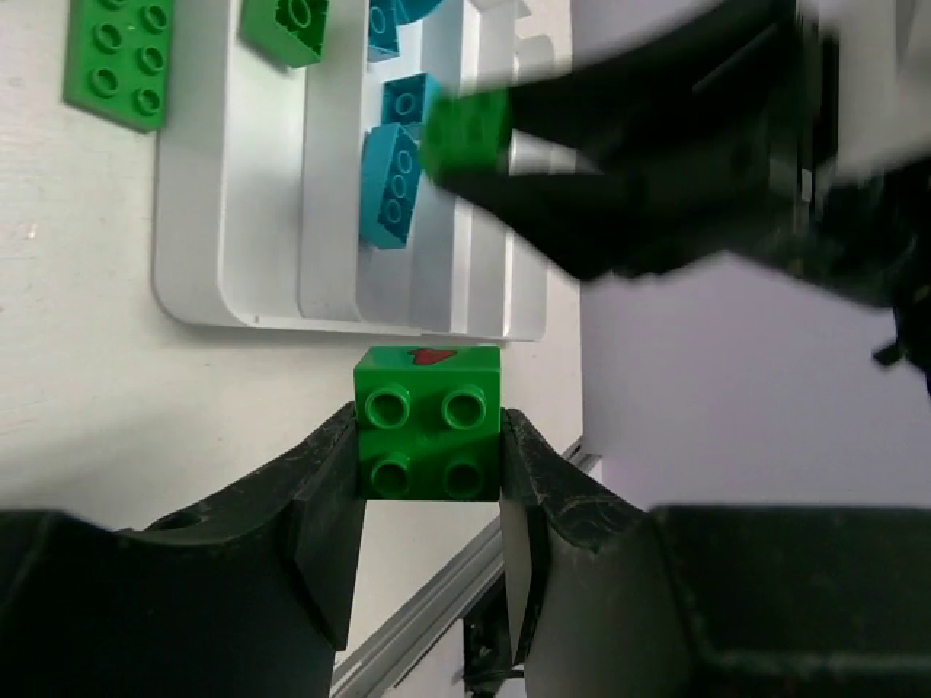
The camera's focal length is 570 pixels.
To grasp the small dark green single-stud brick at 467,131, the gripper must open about 3 cm.
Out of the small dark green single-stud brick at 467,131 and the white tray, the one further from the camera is the white tray.
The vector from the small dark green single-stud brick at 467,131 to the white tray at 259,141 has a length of 12 cm.
